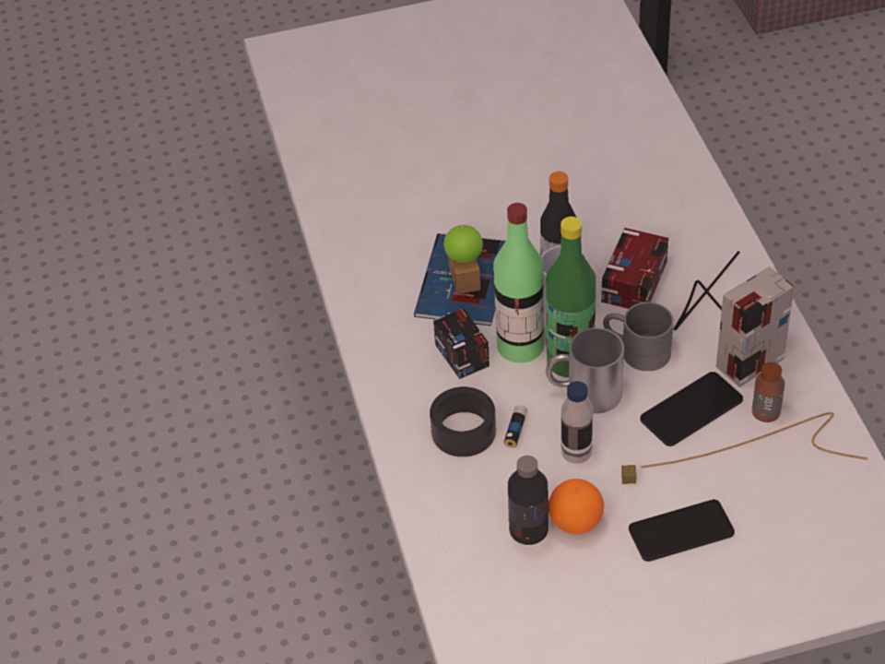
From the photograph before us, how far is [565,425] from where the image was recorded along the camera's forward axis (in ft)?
8.390

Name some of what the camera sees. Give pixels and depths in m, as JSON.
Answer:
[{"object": "box", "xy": [465, 276], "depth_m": 2.819}, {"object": "battery", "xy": [515, 426], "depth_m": 2.640}]

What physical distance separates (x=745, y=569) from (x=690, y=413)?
0.288 metres

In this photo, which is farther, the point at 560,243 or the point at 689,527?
the point at 560,243

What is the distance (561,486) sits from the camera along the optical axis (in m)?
2.499

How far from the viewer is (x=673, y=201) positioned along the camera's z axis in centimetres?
298.4

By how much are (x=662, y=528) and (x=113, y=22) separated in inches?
96.46

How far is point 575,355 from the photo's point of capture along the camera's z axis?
267.3 cm

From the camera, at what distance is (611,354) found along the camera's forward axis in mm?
2679

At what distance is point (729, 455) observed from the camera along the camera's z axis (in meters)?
2.608

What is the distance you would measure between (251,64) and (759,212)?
3.953 feet

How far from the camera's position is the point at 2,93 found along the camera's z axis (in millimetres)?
4222

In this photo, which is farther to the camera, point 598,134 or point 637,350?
point 598,134

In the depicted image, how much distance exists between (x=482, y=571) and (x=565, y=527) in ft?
0.442

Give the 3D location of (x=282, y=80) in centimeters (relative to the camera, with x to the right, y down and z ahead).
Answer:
(-30.1, -47.3, 325.7)

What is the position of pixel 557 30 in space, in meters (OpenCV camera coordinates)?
(0.220, -0.577, 3.317)

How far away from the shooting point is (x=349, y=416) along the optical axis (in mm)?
3478

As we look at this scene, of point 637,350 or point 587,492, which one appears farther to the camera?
point 637,350
